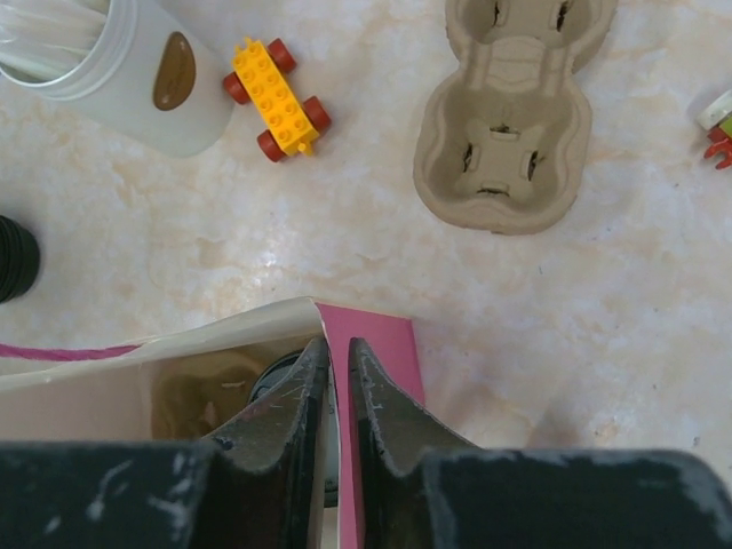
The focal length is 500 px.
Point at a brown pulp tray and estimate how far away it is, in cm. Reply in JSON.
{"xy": [502, 148], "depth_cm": 35.6}
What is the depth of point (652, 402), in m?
0.35
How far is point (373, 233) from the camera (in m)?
0.41
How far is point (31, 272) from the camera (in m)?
0.49
